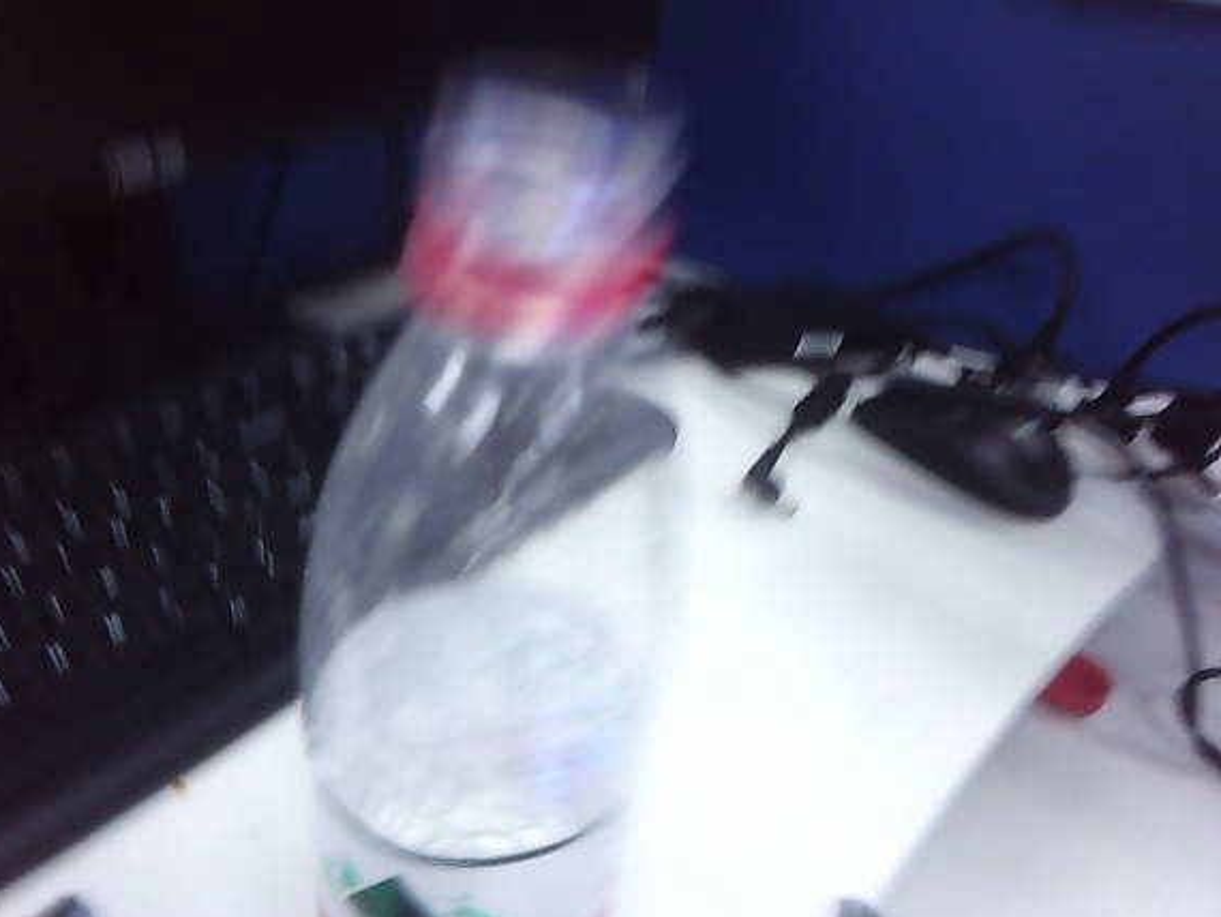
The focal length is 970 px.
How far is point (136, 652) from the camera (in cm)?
31.9
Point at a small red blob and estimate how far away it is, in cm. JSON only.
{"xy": [1076, 686], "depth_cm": 45.1}
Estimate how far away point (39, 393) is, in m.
0.397
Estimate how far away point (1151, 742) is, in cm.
45.2
